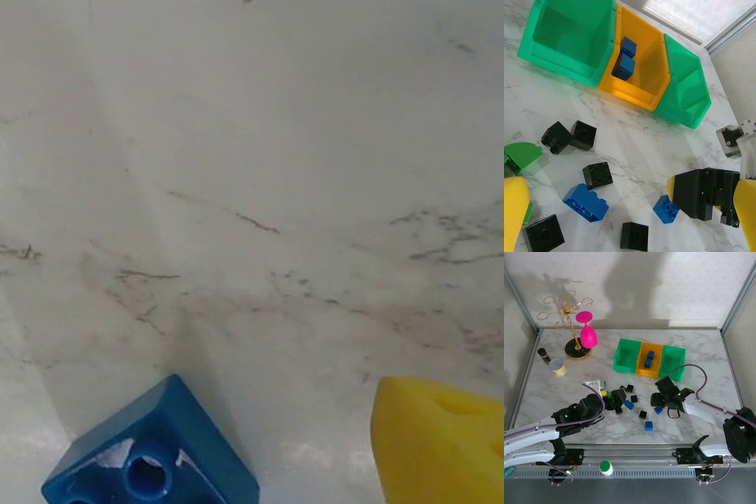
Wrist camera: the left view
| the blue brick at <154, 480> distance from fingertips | 27 mm. |
